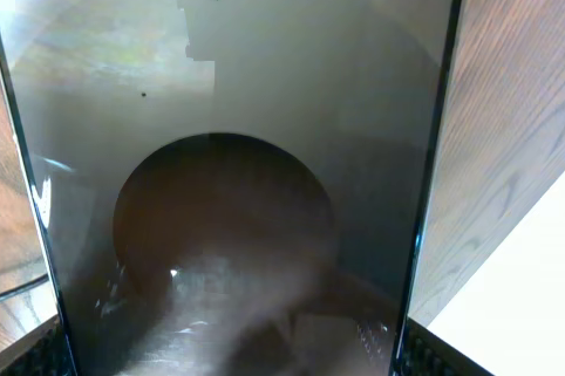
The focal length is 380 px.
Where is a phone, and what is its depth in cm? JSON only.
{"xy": [225, 113], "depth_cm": 7.3}
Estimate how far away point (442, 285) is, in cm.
66.9
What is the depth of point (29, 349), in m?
0.073
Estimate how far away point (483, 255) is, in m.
0.634
